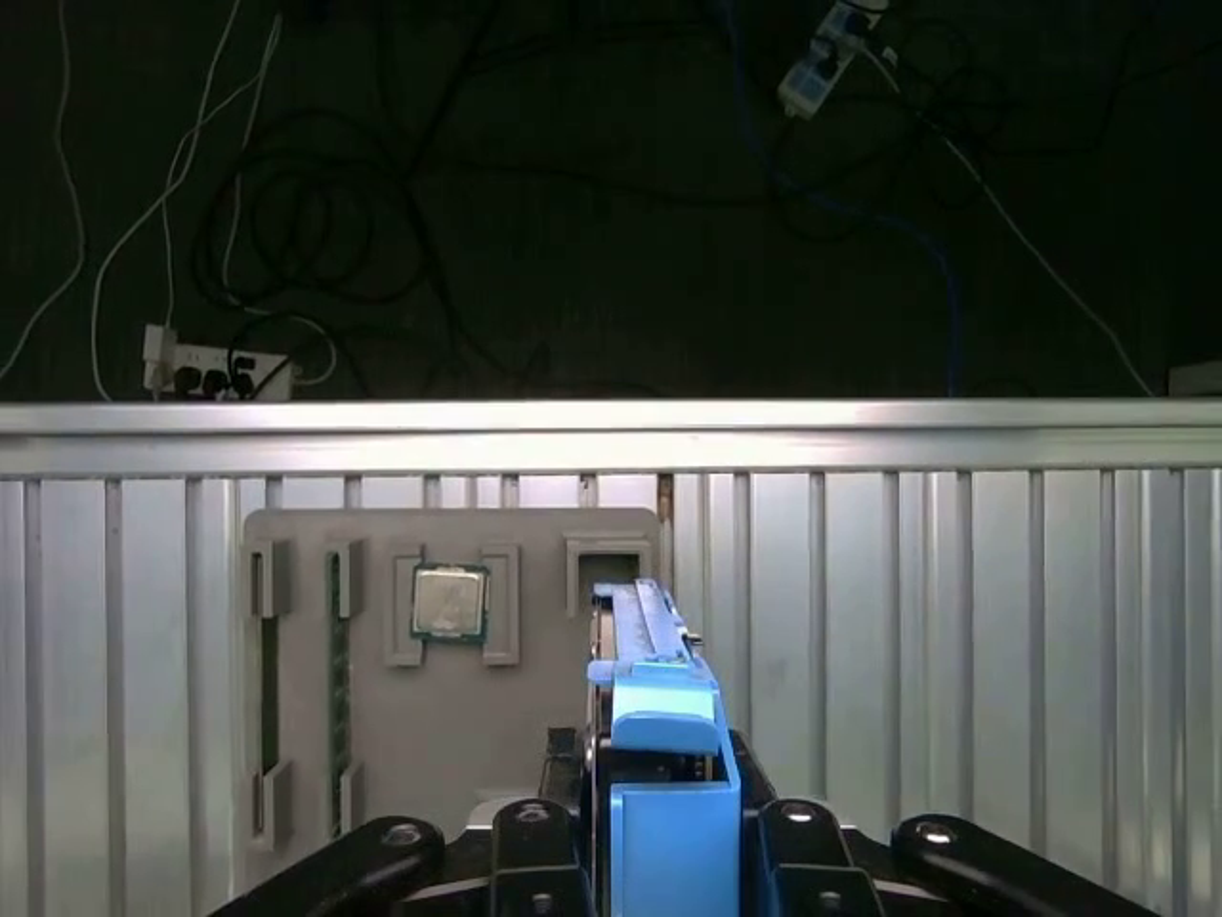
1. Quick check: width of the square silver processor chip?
Approximately 3.4 cm.
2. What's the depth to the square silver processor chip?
Roughly 36.3 cm.
